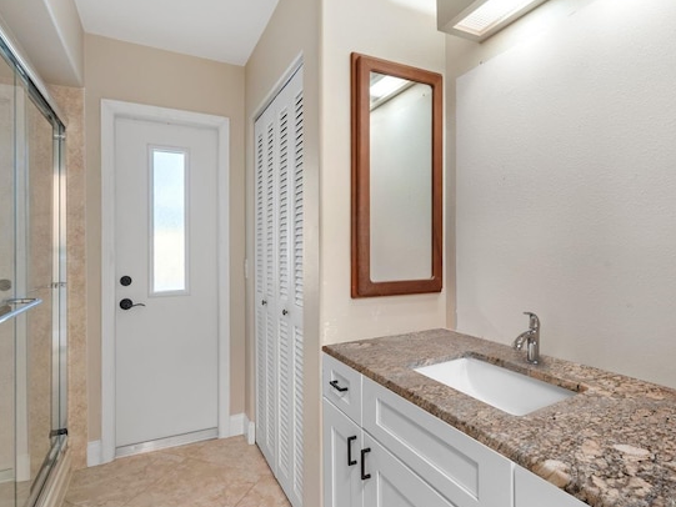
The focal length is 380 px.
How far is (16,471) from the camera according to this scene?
150 cm

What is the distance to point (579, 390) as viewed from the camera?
1.02 metres

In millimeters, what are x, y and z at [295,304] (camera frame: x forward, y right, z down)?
(1799, -200, 239)

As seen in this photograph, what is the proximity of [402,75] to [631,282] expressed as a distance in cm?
112

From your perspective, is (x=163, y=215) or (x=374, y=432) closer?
(x=374, y=432)

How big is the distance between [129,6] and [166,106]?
1.84 feet

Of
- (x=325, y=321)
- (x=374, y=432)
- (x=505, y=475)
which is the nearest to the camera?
(x=505, y=475)

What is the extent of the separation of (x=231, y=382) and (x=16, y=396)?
4.17 ft

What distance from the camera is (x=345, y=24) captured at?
148 cm

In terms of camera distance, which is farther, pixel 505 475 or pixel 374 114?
pixel 374 114

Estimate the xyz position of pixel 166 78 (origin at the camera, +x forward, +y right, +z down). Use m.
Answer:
(2.44, -1.10, -1.12)

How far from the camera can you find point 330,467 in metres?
1.42

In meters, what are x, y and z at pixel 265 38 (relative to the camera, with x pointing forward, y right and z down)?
(2.18, -0.41, -1.23)

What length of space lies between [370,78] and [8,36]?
1.33 meters

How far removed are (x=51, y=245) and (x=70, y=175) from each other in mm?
442

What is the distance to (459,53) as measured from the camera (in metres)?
1.64

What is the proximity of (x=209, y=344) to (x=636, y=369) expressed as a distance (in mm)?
2317

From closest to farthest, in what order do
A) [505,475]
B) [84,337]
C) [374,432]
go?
1. [505,475]
2. [374,432]
3. [84,337]

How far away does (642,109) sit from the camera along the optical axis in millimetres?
1059

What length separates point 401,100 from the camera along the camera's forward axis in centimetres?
162

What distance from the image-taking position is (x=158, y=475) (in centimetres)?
217

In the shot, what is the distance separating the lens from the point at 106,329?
2.29 meters

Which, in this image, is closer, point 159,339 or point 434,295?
point 434,295
